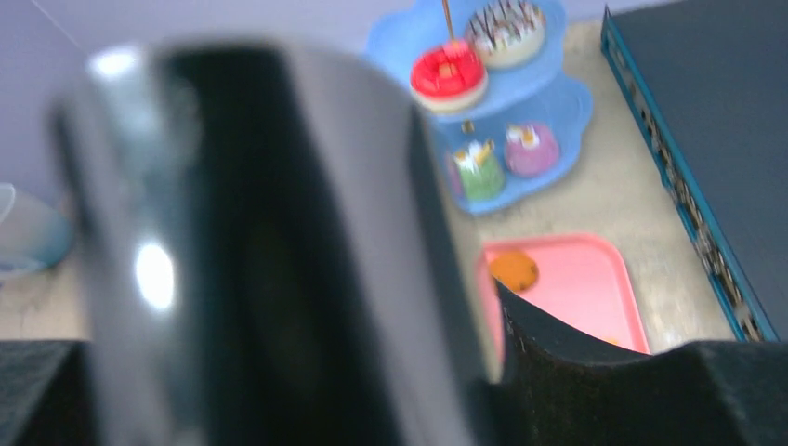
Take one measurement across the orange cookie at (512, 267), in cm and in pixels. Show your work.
Real span ≈ 3.9 cm
Opposite edges: (498, 256), (533, 284)
Span in the image = √((533 − 498)² + (284 − 256)²) = 45 px
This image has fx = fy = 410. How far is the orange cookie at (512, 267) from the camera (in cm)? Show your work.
Depth = focal length × real span ÷ span in the image = 410 × 3.9 ÷ 45 = 35.5 cm
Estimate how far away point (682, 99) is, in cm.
37.2
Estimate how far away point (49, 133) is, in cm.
65.1
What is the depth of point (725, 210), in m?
0.310
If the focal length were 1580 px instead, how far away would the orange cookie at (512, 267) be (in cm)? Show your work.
Depth = focal length × real span ÷ span in the image = 1580 × 3.9 ÷ 45 = 136.9 cm
